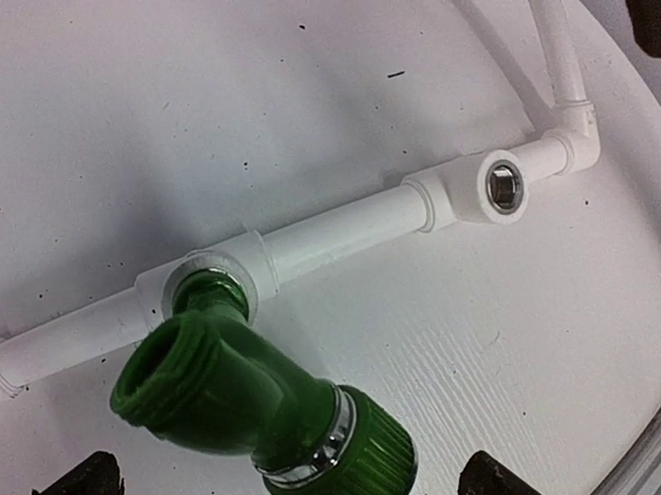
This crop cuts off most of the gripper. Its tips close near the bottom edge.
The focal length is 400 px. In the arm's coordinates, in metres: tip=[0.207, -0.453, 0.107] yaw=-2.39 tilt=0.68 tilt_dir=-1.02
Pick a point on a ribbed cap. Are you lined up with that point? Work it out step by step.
Ribbed cap: at (357, 493)
Going straight down, the gripper lands at: (295, 476)
Offset right in the image ≈ 0.013 m
Offset up in the image ≈ -0.002 m
Image right, in the arm's axes = (cos(yaw), sin(yaw)) = (cos(-2.39), sin(-2.39)) = (-0.731, -0.683)
Image up, in the arm's axes = (-sin(yaw), cos(yaw)) = (0.683, -0.731)
Move = offset right × image right + offset up × image up = 0.013 × (-0.731, -0.683) + (-0.002) × (0.683, -0.731) = (-0.011, -0.007) m
New position = tip + move = (0.207, -0.453) + (-0.011, -0.007) = (0.196, -0.460) m
Distance to move = √((-0.011)² + (-0.007)²) = 0.013 m
Lined up (within 0.02 m)? 0.013 < 0.02, so yes
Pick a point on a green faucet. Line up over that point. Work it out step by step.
Green faucet: at (316, 434)
Going straight down, the gripper lands at: (295, 476)
Offset right in the image ≈ 0.002 m
Offset up in the image ≈ 0.013 m
Image right, in the arm's axes = (cos(yaw), sin(yaw)) = (cos(-2.39), sin(-2.39)) = (-0.731, -0.683)
Image up, in the arm's axes = (-sin(yaw), cos(yaw)) = (0.683, -0.731)
Move = offset right × image right + offset up × image up = 0.002 × (-0.731, -0.683) + 0.013 × (0.683, -0.731) = (0.007, -0.011) m
New position = tip + move = (0.207, -0.453) + (0.007, -0.011) = (0.214, -0.464) m
Distance to move = √(0.007² + (-0.011)²) = 0.013 m
Lined up before the move (within 0.02 m)? 0.013 < 0.02, so yes
